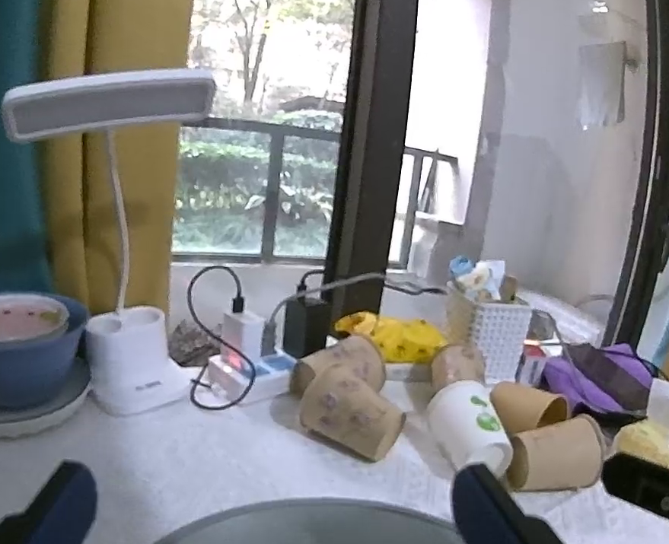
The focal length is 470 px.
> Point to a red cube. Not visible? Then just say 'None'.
None
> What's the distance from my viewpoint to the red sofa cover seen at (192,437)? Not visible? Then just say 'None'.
None
> Which is closer: the spot at (394,520), the spot at (377,456)?
The spot at (394,520) is closer.
